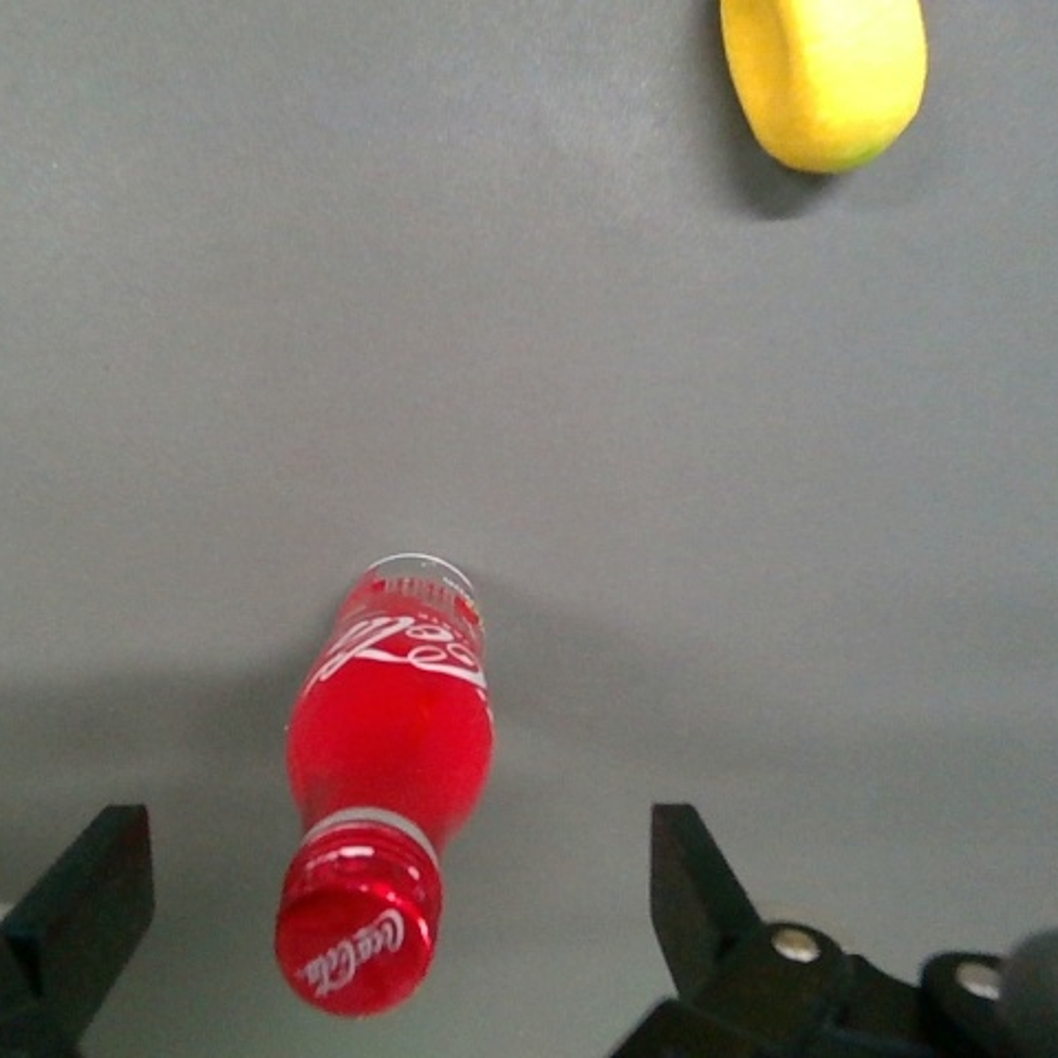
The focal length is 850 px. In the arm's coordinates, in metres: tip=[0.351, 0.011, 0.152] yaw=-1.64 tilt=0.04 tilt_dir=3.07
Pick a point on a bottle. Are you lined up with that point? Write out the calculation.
Bottle: pixel (393, 721)
Where the gripper would land: (391, 821)
Offset right in the picture ≈ -0.001 m
Offset up in the picture ≈ 0.005 m
Picture right, in the arm's axes = (cos(yaw), sin(yaw)) = (cos(-1.64), sin(-1.64)) = (-0.069, -0.998)
Picture up, in the arm's axes = (-sin(yaw), cos(yaw)) = (0.998, -0.069)
Move = offset right × picture right + offset up × picture up = -0.001 × (-0.069, -0.998) + 0.005 × (0.998, -0.069) = (0.005, 0.001) m
Goal = tip + move = (0.351, 0.011) + (0.005, 0.001) = (0.356, 0.012) m
Distance to move = √(0.005² + 0.001²) = 0.005 m
Lined up (within 0.02 m)? 0.005 < 0.02, so yes
